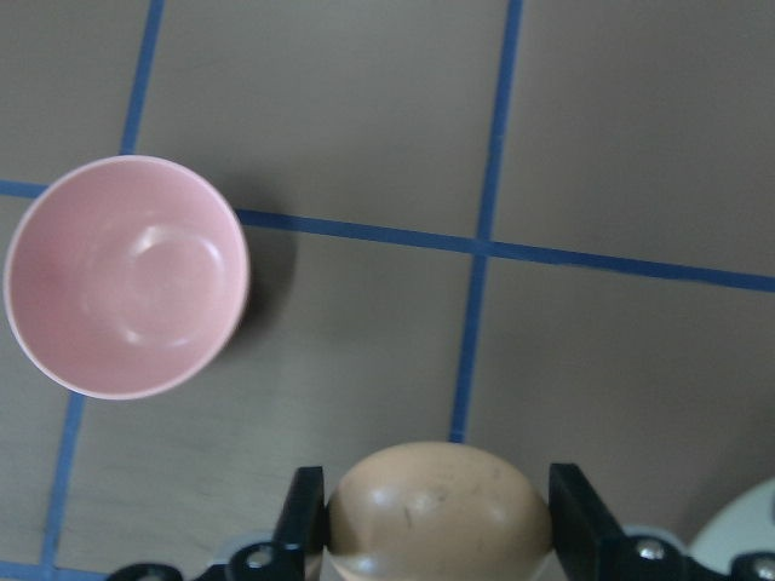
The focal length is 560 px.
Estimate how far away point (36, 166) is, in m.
0.382
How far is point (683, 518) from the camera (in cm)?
35.4
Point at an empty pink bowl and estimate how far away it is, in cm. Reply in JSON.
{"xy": [127, 277], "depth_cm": 37.0}
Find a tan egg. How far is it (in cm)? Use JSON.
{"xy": [436, 507], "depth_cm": 13.9}
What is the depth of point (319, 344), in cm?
36.9
